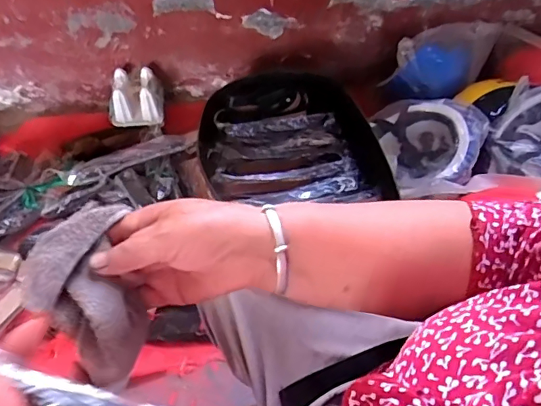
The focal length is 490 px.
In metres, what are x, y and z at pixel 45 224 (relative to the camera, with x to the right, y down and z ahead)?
(-0.490, 0.046, 1.045)

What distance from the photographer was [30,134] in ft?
4.13

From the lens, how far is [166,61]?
50.63 inches

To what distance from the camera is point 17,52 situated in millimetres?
1201

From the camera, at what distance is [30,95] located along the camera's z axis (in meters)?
1.31

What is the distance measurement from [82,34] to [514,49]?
3.481 feet

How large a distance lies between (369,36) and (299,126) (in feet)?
1.25

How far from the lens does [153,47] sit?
1.24 metres

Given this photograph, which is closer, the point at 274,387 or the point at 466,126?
the point at 274,387

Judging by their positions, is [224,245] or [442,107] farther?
[442,107]

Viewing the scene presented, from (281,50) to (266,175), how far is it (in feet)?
1.54

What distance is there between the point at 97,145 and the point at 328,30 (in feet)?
2.18

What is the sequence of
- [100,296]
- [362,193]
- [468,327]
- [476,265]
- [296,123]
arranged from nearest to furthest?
1. [468,327]
2. [100,296]
3. [476,265]
4. [362,193]
5. [296,123]

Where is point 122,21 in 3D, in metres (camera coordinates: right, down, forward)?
(-0.363, -0.446, 1.182)

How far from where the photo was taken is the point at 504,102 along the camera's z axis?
107.3 centimetres

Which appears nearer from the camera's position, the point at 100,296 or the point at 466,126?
the point at 100,296

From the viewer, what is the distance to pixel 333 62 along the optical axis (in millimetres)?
1357

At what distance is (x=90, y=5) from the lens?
114.4 cm

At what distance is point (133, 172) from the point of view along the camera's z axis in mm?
1130

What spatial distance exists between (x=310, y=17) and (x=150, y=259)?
1.07 meters

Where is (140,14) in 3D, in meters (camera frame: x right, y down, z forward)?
(-0.317, -0.461, 1.181)

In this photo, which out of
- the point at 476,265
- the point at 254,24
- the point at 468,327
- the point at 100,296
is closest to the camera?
the point at 468,327

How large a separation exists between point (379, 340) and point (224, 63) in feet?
3.35
